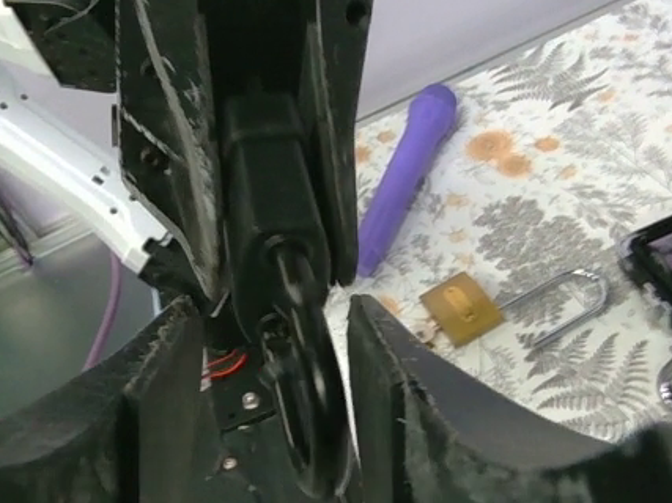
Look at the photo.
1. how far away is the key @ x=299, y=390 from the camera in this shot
It's 15.5 centimetres away.
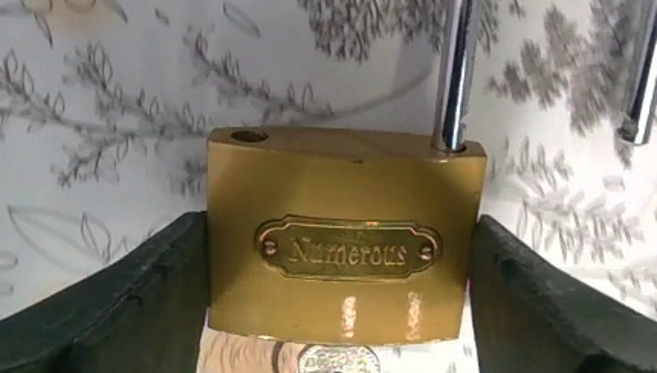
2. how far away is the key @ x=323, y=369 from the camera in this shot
It's 18.1 centimetres away.
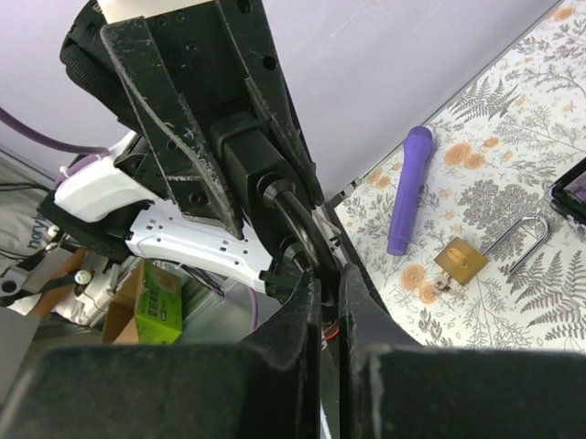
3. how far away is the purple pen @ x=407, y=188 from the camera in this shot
It's 60.7 centimetres away.
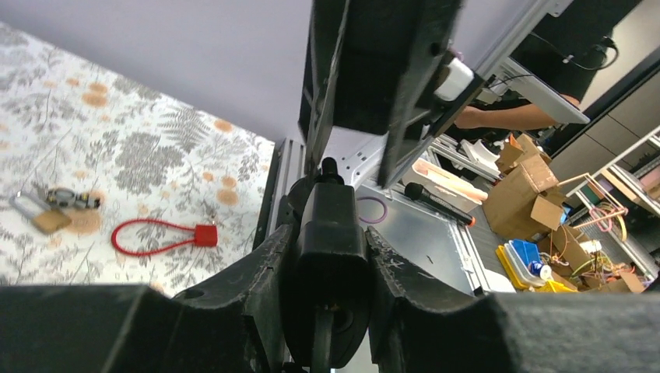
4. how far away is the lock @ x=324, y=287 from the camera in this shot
It's 10.3 centimetres away.
